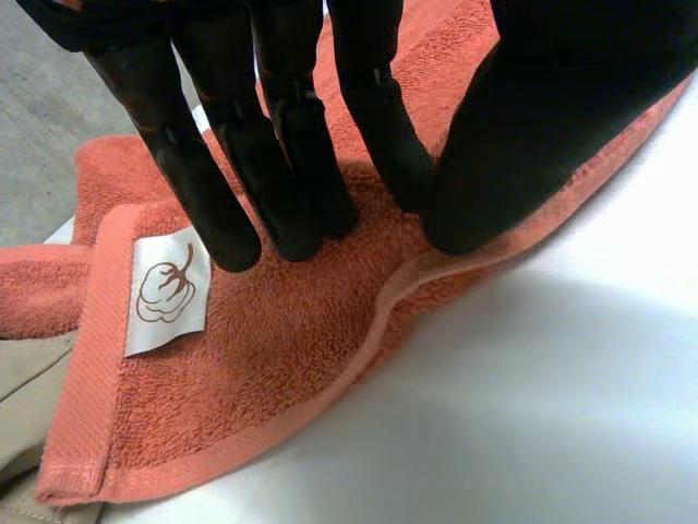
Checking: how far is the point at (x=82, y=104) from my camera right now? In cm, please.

Around 55.8 centimeters.

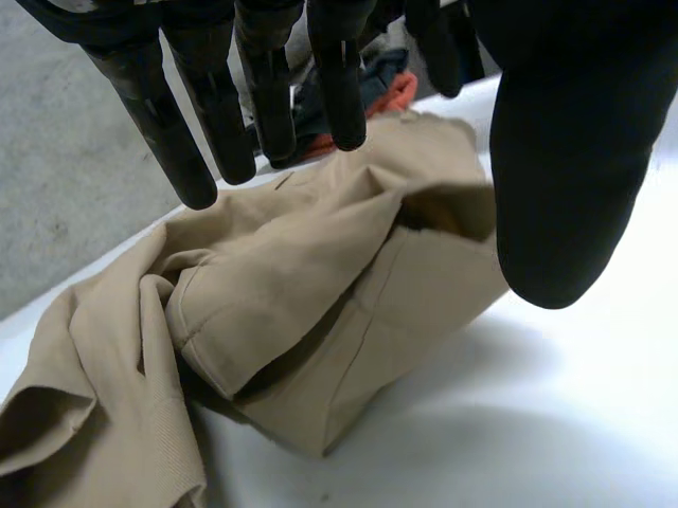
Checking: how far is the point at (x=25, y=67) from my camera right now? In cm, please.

Around 64.8 centimeters.

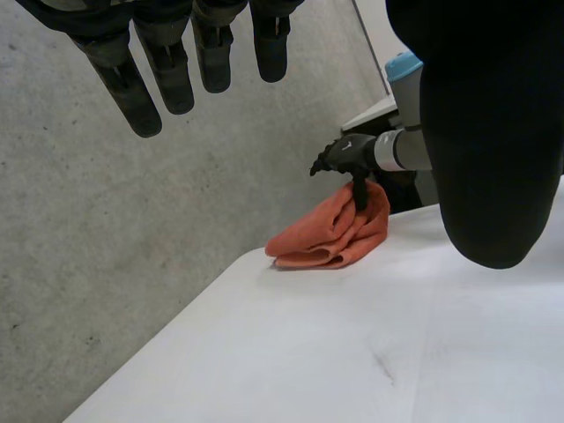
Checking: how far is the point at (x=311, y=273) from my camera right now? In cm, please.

Around 62.5 centimeters.

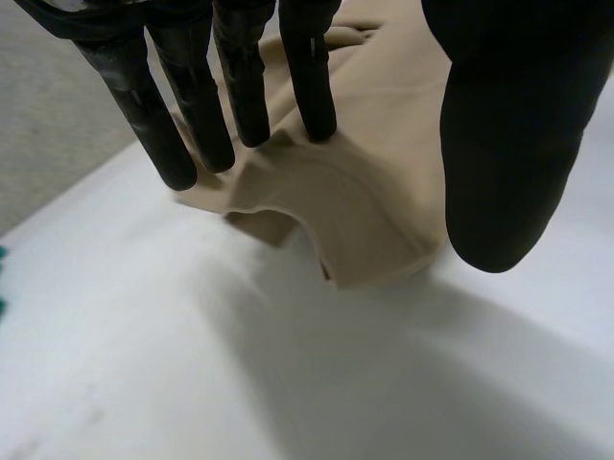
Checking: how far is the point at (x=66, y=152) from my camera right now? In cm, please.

Around 64.1 centimeters.

